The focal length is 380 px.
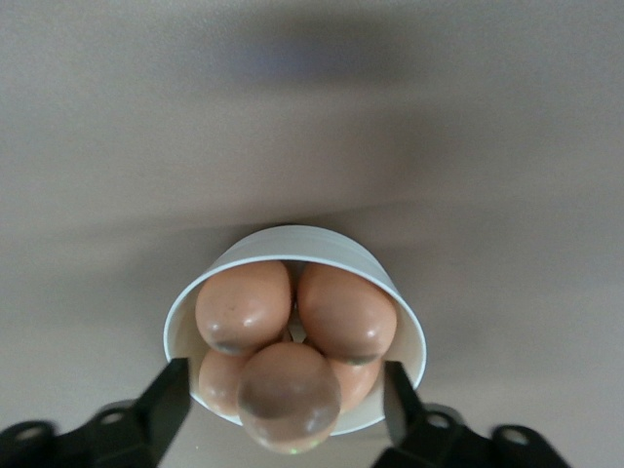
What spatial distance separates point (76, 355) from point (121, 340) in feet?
0.125

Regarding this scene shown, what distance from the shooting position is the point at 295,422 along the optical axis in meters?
0.144

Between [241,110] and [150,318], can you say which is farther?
[150,318]

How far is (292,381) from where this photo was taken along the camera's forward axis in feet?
0.480

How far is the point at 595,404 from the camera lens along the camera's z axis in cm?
25.6

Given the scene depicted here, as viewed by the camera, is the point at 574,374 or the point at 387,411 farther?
the point at 574,374

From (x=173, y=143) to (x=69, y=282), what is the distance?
0.371 feet

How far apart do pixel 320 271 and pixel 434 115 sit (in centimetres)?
8.3

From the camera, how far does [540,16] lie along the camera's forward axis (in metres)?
0.140

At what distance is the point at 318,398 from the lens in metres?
0.148

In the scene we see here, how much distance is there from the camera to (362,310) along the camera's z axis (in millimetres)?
154

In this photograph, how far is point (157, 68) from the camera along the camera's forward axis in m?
0.154

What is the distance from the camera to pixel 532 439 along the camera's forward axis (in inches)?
3.85

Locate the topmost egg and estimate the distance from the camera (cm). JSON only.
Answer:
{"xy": [290, 395], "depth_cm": 14.4}

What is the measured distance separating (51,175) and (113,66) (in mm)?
66

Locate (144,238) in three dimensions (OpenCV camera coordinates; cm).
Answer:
(-9.0, 0.2, 19.8)

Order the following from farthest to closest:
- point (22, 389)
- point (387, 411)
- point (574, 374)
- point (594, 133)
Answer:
point (22, 389), point (574, 374), point (594, 133), point (387, 411)

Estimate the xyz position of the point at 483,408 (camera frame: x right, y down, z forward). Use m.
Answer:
(0.118, 0.121, 0.263)
